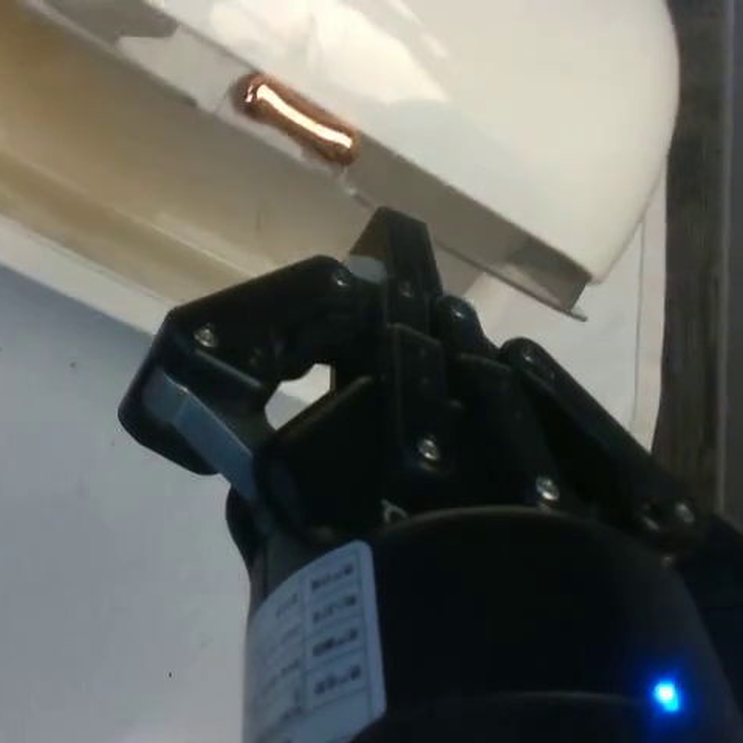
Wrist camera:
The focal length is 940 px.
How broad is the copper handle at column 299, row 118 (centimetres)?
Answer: 1.2 centimetres
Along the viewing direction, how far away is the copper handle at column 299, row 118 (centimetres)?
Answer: 30.1 centimetres
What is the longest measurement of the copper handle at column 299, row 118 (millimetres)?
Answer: 45 millimetres
